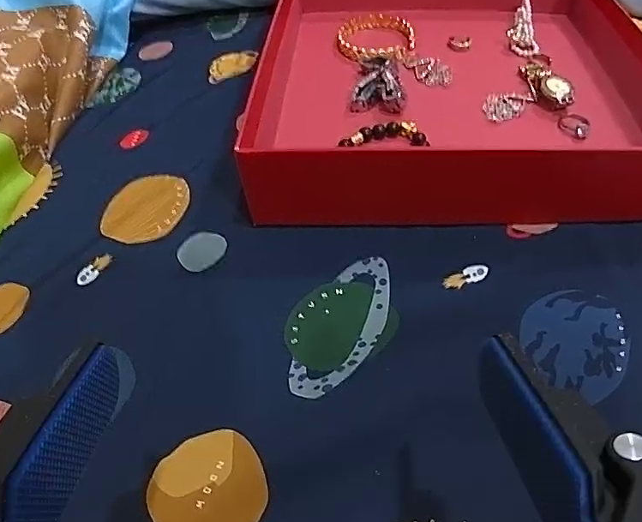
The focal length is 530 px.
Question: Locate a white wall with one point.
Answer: not in this picture

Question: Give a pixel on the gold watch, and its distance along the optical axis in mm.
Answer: (549,86), 294 mm

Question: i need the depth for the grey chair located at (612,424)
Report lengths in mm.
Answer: not in the image

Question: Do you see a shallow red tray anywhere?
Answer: yes

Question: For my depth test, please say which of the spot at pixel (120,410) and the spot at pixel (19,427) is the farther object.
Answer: spot at pixel (120,410)

